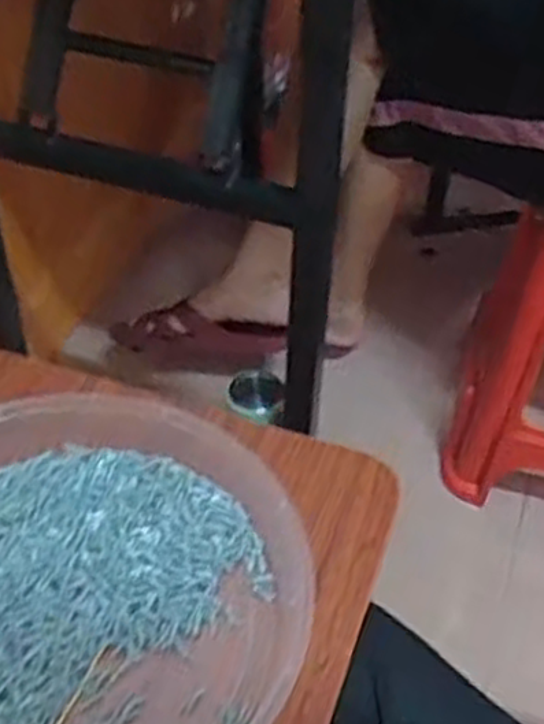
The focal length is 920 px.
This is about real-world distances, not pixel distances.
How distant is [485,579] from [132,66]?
745 mm

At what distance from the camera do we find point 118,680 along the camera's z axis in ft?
1.396

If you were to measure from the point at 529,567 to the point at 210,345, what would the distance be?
1.682 feet

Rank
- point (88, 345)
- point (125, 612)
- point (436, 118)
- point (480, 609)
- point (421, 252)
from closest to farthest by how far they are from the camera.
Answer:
1. point (125, 612)
2. point (436, 118)
3. point (480, 609)
4. point (88, 345)
5. point (421, 252)

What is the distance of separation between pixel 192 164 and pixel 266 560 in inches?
17.04

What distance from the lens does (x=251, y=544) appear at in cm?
47.5

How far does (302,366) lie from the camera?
0.915 m

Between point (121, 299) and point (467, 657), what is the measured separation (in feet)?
2.201

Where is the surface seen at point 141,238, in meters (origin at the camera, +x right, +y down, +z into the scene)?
(-0.175, -0.166, 1.250)

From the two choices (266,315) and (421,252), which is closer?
(266,315)

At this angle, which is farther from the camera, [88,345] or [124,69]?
[88,345]

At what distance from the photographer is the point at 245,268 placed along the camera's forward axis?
1.211 meters

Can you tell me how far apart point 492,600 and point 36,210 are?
779mm

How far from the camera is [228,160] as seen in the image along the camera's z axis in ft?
2.538

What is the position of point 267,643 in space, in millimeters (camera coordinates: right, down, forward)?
(-2, 135, 438)

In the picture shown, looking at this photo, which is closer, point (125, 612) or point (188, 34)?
point (125, 612)

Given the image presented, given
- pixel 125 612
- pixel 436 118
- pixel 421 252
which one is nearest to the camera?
pixel 125 612

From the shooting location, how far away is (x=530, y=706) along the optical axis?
1.084 m

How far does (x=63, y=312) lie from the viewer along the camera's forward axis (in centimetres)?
132.5

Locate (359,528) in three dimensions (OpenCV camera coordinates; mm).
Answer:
(48, 91, 496)

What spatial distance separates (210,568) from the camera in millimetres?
465

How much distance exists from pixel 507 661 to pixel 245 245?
0.617 metres

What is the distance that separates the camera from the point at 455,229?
5.347ft
